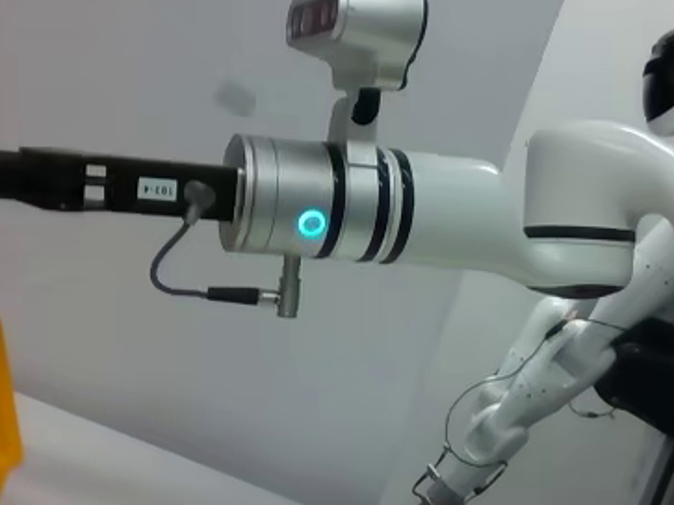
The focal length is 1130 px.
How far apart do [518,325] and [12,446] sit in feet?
6.934

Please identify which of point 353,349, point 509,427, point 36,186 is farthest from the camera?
point 509,427

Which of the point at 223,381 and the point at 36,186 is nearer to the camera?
the point at 36,186

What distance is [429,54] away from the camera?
82.5 centimetres

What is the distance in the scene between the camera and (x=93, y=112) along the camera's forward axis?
0.844 metres

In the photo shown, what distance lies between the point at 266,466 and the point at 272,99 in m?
0.277

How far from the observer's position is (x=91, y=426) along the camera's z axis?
0.826m

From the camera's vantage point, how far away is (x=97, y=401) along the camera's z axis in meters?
0.861

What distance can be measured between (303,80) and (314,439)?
26.8cm

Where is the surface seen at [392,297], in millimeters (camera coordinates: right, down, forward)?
(41, 34, 840)

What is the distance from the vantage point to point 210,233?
2.772ft

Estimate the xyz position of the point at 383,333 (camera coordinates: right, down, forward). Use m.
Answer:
(0.035, 0.060, 0.843)

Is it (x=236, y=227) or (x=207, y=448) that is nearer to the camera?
(x=236, y=227)

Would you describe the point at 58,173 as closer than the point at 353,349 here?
Yes

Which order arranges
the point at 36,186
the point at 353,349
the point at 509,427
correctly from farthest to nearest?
the point at 509,427 → the point at 353,349 → the point at 36,186

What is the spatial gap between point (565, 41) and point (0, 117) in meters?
1.866

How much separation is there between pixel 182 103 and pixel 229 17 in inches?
2.80

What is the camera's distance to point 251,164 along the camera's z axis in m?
0.583

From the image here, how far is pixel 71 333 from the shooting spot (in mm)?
858

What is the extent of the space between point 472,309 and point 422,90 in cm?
177.9

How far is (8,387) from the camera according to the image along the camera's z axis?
1.769 ft

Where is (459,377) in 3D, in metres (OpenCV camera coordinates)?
(0.280, 0.287, 2.585)

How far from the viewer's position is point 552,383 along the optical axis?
79.72 inches
